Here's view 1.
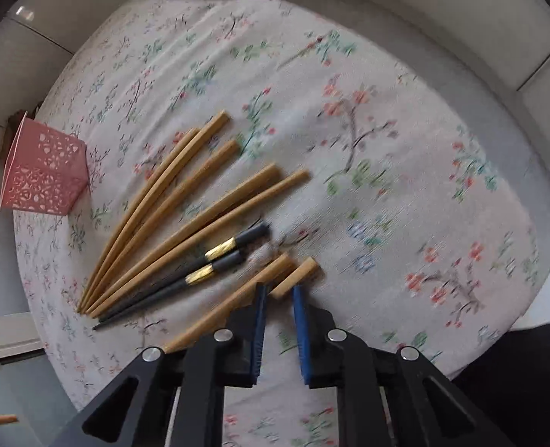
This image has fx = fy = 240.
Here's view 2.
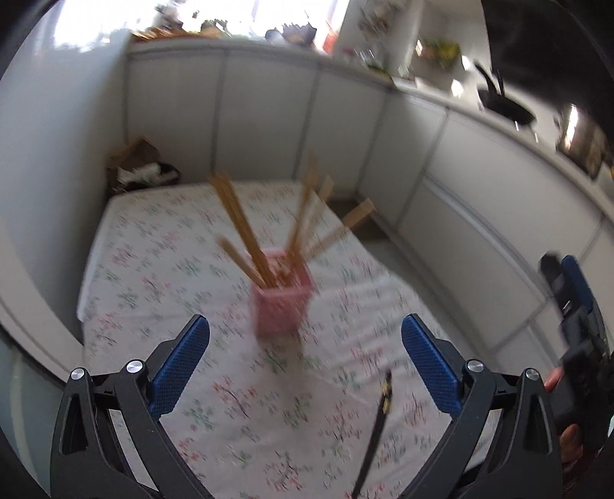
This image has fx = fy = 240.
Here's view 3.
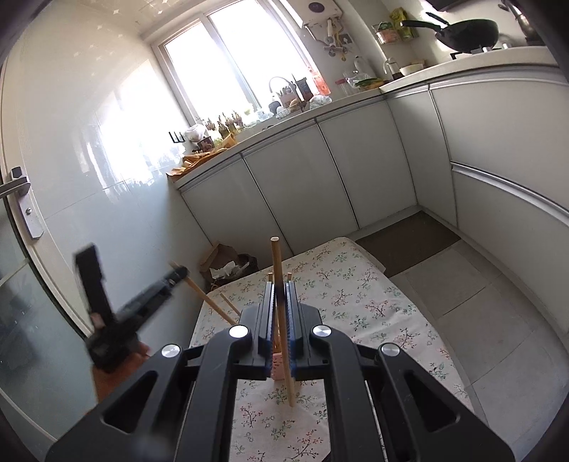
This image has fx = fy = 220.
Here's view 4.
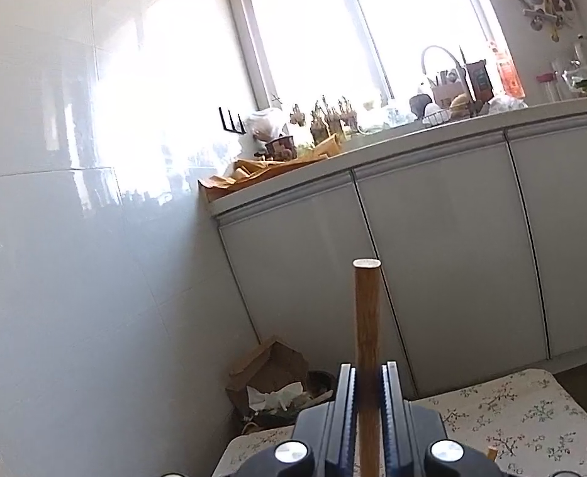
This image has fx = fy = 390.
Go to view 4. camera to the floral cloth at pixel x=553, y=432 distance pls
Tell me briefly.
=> 15 inches, roughly.
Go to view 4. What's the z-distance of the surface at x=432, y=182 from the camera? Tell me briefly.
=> Somewhere near 35 inches.
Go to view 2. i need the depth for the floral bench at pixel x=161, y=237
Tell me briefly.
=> Around 16 inches.
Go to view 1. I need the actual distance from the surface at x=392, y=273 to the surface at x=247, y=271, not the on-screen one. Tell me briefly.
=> Straight line: 3 inches.
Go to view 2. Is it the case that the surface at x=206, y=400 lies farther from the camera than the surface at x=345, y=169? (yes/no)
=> No
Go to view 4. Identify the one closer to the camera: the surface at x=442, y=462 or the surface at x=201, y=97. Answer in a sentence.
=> The surface at x=442, y=462 is closer to the camera.
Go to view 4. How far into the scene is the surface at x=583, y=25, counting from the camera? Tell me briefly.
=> Looks like 42 inches.
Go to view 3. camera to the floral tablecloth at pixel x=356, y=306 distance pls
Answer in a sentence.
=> The floral tablecloth at pixel x=356, y=306 sits about 19 inches away.
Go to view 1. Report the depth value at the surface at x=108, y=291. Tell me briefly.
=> 6 inches, roughly.
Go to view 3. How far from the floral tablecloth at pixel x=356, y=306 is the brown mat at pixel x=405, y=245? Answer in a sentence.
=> My estimate is 28 inches.
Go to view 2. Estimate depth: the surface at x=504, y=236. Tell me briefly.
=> Around 23 inches.
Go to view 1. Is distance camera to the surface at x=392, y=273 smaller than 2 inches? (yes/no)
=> No
